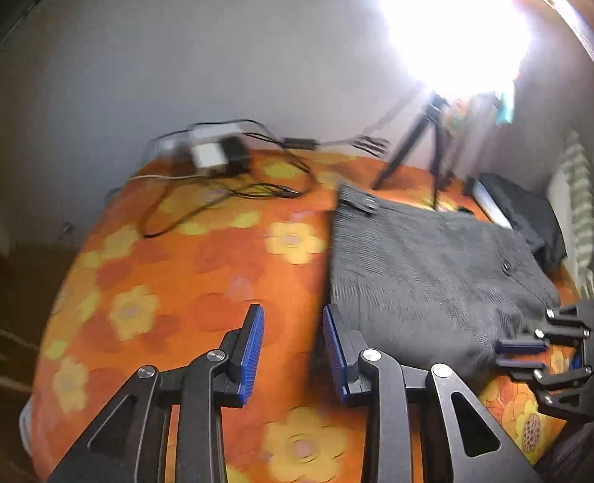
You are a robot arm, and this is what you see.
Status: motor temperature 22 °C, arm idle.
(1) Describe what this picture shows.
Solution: A dark grey folded garment lies on an orange floral cloth, with the black jaws of a gripper in front of it and part of another black gripper at the right. Behind it are tangled cables with plugs or adapters, and a very bright lamp near a black tripod. A plain pale wall fills the background.
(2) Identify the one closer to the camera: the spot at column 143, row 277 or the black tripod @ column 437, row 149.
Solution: the spot at column 143, row 277
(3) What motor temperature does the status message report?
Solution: The motor temperature is reported as 22 °C.
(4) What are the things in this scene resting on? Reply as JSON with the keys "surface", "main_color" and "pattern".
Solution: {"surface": "cloth-covered surface", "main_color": "orange", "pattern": "floral"}
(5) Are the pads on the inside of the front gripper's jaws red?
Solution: No, they are blue.
